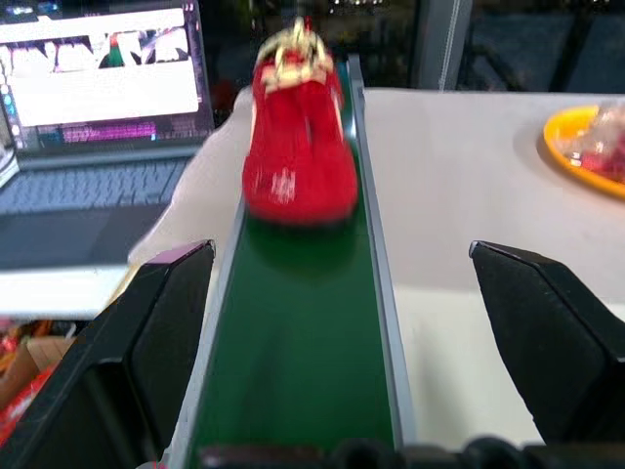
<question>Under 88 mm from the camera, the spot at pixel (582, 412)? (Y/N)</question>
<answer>Y</answer>
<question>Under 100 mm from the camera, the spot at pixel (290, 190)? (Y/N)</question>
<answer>N</answer>
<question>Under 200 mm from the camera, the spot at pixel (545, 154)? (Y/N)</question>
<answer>N</answer>
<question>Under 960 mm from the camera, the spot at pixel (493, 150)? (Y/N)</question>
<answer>Y</answer>
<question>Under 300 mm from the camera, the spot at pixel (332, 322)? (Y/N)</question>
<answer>Y</answer>
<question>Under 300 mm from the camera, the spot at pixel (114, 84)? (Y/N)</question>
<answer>N</answer>
